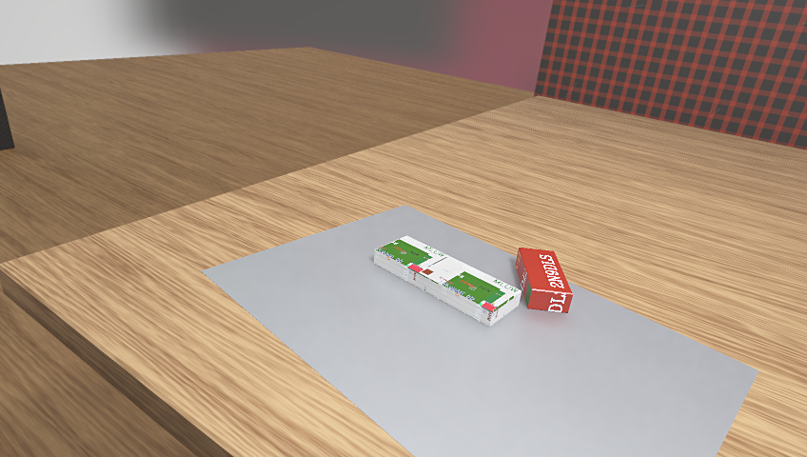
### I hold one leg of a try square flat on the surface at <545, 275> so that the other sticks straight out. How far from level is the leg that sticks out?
90 deg

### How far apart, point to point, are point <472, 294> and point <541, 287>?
0.06 m

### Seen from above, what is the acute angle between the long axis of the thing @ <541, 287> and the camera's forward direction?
1 deg

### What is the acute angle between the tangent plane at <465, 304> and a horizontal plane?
89 deg

